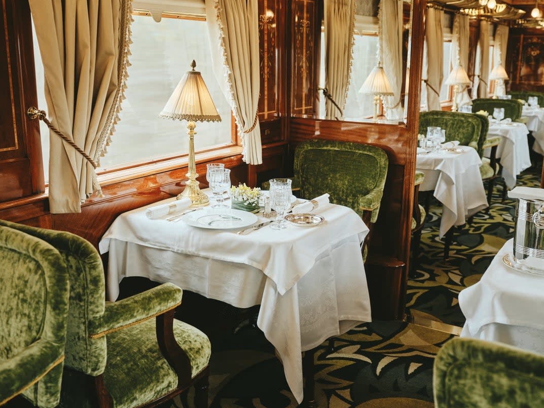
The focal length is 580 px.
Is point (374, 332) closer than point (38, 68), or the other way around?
point (38, 68)

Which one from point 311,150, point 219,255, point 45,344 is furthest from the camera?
point 311,150

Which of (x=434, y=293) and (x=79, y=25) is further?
(x=434, y=293)

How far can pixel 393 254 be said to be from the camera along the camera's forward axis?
3401mm

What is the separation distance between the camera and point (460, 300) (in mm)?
1815

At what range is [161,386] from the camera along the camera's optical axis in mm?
1862

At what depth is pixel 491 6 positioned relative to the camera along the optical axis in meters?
6.71

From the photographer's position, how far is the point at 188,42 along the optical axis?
3.33 metres

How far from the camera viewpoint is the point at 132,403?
70.5 inches

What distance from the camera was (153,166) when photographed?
3.06 meters

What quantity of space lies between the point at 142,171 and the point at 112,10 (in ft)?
2.64

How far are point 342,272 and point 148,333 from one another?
108 centimetres

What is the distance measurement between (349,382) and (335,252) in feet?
1.92

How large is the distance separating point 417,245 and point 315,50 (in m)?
1.47

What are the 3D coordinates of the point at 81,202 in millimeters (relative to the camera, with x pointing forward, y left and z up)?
(2488, 821, 4)

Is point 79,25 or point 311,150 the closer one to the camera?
point 79,25

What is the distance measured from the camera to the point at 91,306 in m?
1.65

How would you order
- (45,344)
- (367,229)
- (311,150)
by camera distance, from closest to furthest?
(45,344) < (367,229) < (311,150)

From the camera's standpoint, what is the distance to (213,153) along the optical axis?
341 centimetres

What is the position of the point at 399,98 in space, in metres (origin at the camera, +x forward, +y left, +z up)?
(3.35, -0.74, 0.61)

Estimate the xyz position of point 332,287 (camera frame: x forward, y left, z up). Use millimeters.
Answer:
(2597, -274, -373)

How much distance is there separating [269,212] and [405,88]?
123 cm

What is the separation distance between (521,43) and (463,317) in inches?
262
